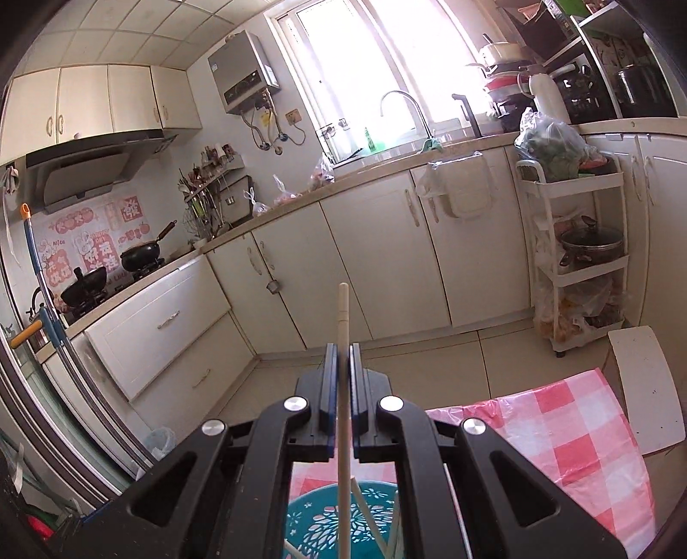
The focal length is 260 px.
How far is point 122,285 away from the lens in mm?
1172

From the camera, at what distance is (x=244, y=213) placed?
60.85 inches

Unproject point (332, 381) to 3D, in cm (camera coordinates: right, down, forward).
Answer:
(-0.4, 3.5, 9.5)

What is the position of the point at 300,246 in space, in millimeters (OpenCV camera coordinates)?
(-183, -175, 1103)

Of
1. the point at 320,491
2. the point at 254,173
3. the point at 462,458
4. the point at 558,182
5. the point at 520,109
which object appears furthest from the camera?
the point at 254,173

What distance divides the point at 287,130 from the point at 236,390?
1.555 m

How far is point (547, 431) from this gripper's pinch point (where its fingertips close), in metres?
0.303

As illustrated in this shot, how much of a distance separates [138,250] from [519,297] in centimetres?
185.3

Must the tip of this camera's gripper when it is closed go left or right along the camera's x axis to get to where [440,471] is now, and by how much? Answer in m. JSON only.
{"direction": "right", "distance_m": 0.023}

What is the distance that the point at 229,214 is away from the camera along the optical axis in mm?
1559

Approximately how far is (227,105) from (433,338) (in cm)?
176.5

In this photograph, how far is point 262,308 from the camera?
131.8 centimetres

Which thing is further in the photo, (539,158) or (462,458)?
(539,158)

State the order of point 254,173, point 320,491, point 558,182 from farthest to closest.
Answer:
1. point 254,173
2. point 558,182
3. point 320,491

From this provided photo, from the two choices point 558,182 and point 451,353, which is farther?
point 451,353

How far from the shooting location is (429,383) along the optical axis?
928mm

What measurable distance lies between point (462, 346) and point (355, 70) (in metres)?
1.624

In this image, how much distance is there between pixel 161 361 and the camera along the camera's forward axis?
2.969 ft

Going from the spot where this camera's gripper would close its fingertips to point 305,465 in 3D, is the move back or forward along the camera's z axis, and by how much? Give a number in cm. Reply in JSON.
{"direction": "forward", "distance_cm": 19.1}

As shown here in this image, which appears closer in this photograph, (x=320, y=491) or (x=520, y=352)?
(x=320, y=491)

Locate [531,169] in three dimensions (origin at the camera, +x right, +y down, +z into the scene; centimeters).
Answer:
(55.0, -34.7, 57.1)

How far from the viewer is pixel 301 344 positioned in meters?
1.363

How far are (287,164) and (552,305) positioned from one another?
1548 millimetres

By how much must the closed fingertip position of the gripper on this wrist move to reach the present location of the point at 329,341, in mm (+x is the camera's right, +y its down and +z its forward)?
(-71, 231, 1176)

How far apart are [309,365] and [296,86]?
1.624 meters

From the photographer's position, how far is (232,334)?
1.375 m

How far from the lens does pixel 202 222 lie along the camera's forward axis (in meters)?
1.637
